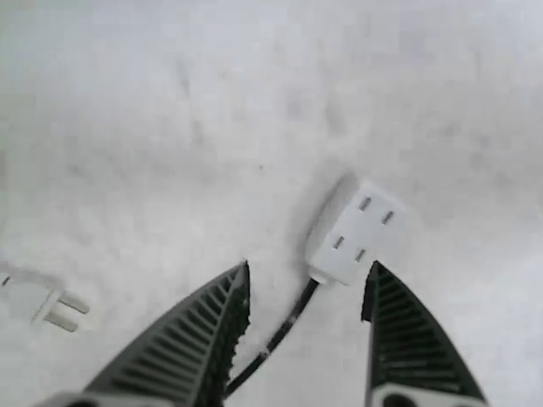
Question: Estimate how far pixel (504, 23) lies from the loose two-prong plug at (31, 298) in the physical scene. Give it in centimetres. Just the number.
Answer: 24.9

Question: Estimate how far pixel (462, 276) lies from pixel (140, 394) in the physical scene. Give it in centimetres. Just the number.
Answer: 17.2

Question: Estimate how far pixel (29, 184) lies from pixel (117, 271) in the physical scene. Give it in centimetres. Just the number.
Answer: 5.7

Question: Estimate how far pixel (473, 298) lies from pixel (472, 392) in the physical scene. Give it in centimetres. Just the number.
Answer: 14.5

